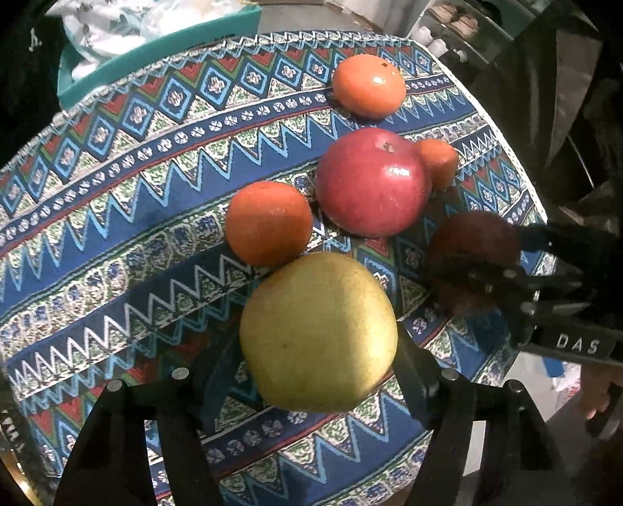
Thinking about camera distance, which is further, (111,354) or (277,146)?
(277,146)

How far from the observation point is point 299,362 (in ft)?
0.240

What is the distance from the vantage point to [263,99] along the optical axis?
0.594 feet

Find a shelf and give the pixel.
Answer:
(455, 21)

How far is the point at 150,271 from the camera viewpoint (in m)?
0.127

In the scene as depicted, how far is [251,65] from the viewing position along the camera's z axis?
0.577 feet

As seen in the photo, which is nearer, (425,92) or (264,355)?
(264,355)

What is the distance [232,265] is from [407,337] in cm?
10.6

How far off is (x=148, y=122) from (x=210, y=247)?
12.2 cm

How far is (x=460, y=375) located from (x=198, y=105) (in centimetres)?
23.6

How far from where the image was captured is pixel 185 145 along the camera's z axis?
0.503ft

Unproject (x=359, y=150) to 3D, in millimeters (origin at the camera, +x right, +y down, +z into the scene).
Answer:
(26, -57, 127)

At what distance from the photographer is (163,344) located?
118mm

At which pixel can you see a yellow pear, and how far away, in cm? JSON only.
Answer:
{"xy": [318, 330], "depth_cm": 7.7}

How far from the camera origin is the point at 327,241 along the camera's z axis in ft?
0.542

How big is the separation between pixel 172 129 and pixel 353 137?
0.137 meters

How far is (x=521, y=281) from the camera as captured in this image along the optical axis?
7.8cm

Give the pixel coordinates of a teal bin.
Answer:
(154, 57)

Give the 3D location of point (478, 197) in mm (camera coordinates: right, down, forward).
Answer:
(178, -61, 215)

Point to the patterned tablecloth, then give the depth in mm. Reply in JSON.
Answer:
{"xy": [114, 229], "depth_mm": 125}
